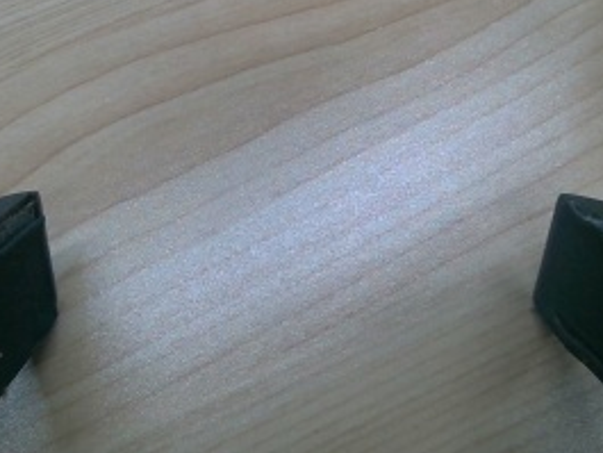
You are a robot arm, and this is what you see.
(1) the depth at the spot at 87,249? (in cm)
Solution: 10.0 centimetres
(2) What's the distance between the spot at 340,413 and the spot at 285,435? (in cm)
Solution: 1.1 centimetres
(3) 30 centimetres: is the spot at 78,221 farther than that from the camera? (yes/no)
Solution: no
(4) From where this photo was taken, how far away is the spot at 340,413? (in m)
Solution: 0.094 metres
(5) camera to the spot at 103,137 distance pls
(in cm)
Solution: 10.9 centimetres
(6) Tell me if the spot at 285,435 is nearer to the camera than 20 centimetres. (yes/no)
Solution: yes
